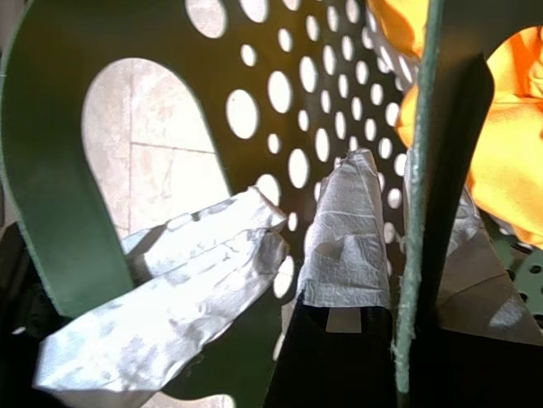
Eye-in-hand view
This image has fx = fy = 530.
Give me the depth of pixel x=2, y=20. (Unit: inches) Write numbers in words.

Fifty-eight inches

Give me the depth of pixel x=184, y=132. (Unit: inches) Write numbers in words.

Forty-seven inches

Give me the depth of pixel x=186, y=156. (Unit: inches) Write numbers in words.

Forty-seven inches

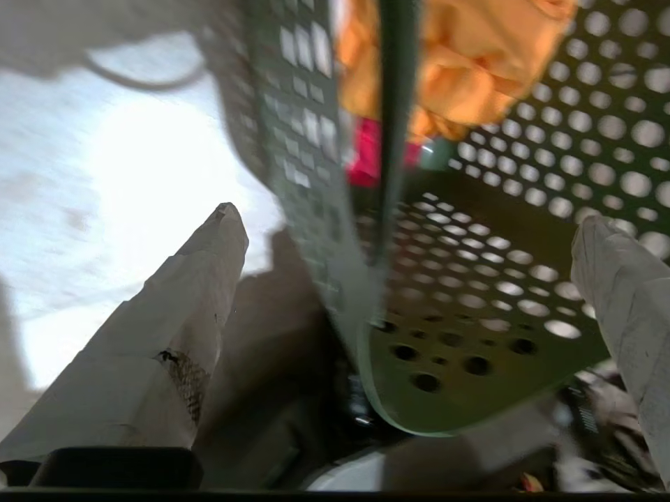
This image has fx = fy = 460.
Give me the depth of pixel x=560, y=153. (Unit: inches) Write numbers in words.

Fifteen inches

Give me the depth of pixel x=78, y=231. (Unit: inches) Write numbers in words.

Eighteen inches

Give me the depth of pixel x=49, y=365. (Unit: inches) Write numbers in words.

Nineteen inches

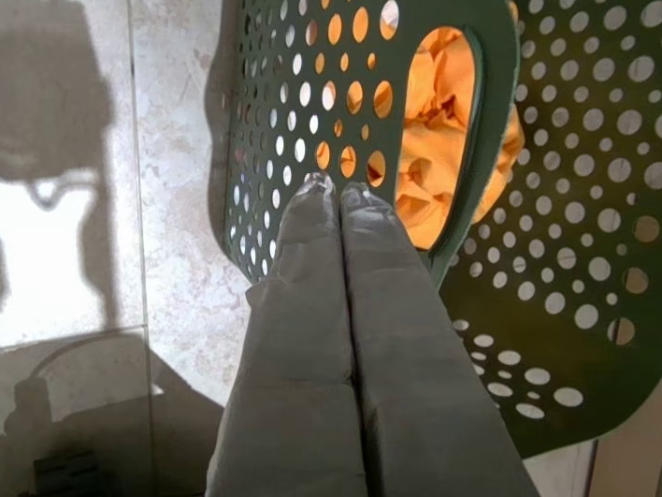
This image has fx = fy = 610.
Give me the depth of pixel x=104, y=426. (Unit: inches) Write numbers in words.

Twenty-four inches

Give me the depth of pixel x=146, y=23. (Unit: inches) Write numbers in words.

Twenty-two inches

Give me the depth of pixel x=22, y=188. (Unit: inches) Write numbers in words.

Twenty-one inches

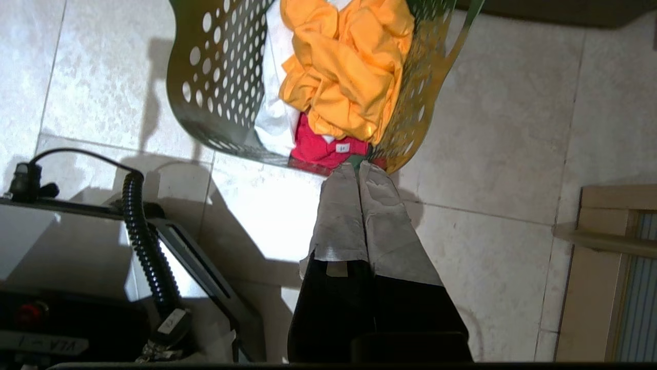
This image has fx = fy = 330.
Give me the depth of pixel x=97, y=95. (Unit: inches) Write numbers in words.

Twenty-five inches

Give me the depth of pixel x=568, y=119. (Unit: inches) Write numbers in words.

Twenty-six inches

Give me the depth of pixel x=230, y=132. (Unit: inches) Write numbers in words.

Nineteen inches

